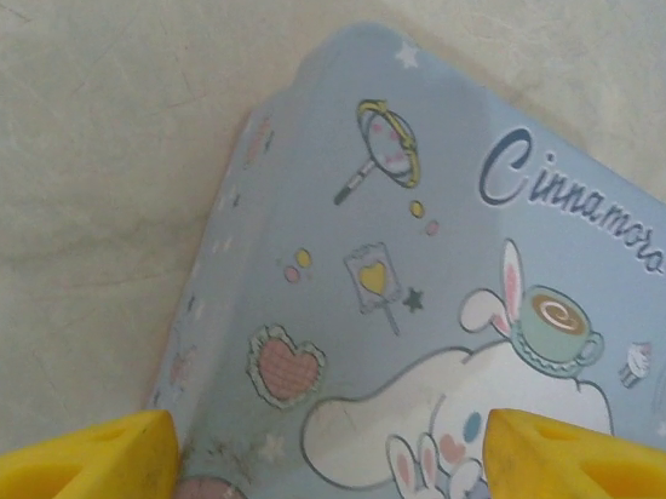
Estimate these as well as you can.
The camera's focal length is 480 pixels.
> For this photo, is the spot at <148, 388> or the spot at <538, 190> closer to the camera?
spot at <538, 190>
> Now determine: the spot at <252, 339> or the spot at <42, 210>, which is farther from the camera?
spot at <42, 210>
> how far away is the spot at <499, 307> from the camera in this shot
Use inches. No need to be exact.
5
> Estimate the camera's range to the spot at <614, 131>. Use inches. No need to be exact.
10
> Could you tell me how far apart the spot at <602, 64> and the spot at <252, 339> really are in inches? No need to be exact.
10
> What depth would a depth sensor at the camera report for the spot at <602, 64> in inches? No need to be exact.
10
